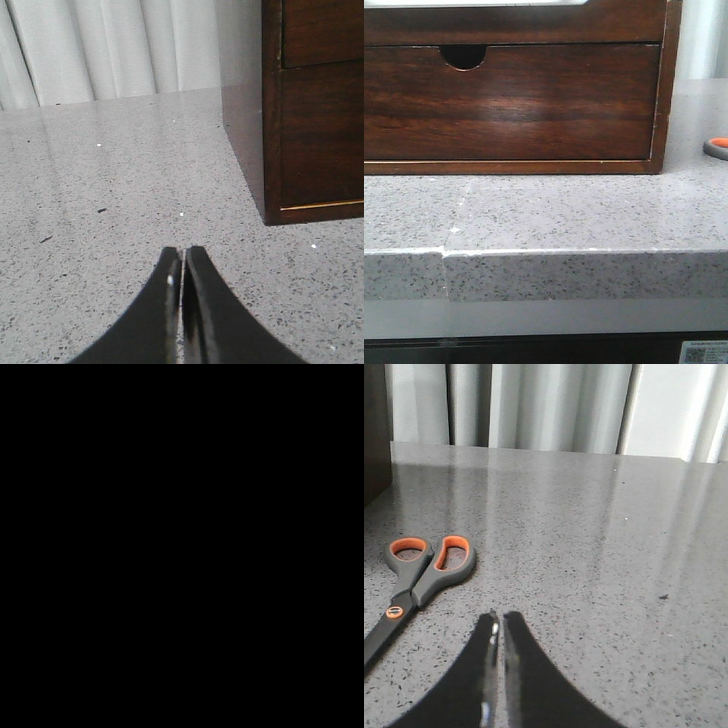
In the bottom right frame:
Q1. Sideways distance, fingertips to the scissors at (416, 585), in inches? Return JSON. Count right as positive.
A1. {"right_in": -2.4}

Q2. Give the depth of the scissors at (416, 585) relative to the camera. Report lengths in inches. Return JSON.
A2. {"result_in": 10.7}

